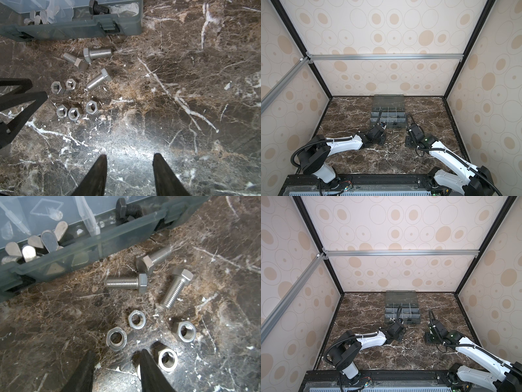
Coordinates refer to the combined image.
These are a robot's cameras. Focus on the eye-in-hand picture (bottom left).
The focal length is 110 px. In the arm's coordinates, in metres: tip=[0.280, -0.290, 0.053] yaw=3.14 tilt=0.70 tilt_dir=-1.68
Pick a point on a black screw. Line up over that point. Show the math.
Black screw: at (128, 207)
Going straight down, the gripper lands at: (114, 347)
Offset right in the picture ≈ 0.018 m
Offset up in the picture ≈ 0.168 m
Picture right, in the arm's axes = (cos(yaw), sin(yaw)) = (cos(3.14), sin(3.14)) = (-1.000, 0.002)
Picture up, in the arm's axes = (-sin(yaw), cos(yaw)) = (-0.002, -1.000)
Move = offset right × picture right + offset up × picture up = 0.018 × (-1.000, 0.002) + 0.168 × (-0.002, -1.000) = (-0.018, -0.168) m
Target = tip + move = (0.280, -0.290) + (-0.018, -0.168) = (0.262, -0.458) m
Length of the move = √((-0.018)² + (-0.168)²) = 0.169 m
Lined up to begin with (within 0.02 m)? 0.169 ≥ 0.02, so no
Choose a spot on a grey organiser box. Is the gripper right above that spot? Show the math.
Grey organiser box: at (80, 246)
Going straight down, the gripper lands at: (114, 347)
Offset right in the picture ≈ -0.035 m
Offset up in the picture ≈ 0.091 m
Picture right, in the arm's axes = (cos(yaw), sin(yaw)) = (cos(3.14), sin(3.14)) = (-1.000, 0.002)
Picture up, in the arm's axes = (-sin(yaw), cos(yaw)) = (-0.002, -1.000)
Move = offset right × picture right + offset up × picture up = -0.035 × (-1.000, 0.002) + 0.091 × (-0.002, -1.000) = (0.035, -0.091) m
Target = tip + move = (0.280, -0.290) + (0.035, -0.091) = (0.315, -0.381) m
Length of the move = √(0.035² + (-0.091)²) = 0.097 m
Lined up (within 0.02 m)? 0.097 ≥ 0.02, so no
